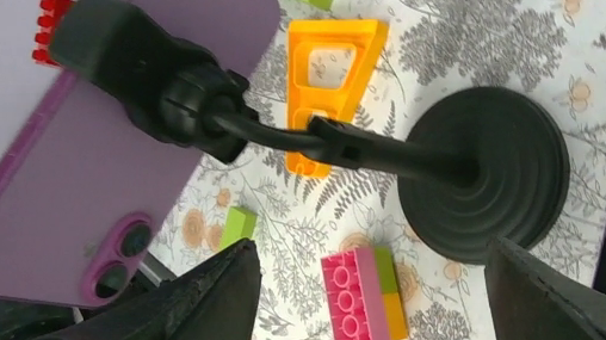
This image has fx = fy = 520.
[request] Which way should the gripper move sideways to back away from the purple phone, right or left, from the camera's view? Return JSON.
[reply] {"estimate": "right"}
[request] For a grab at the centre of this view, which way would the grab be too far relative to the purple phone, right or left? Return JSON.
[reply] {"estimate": "right"}
